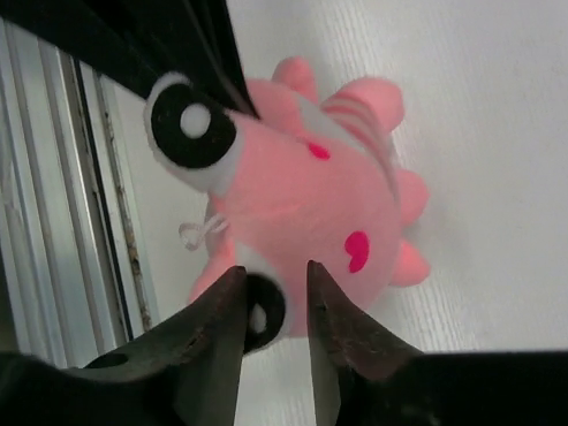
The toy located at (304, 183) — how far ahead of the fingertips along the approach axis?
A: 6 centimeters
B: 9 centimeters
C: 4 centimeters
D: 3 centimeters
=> D
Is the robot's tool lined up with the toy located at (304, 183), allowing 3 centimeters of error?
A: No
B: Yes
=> B
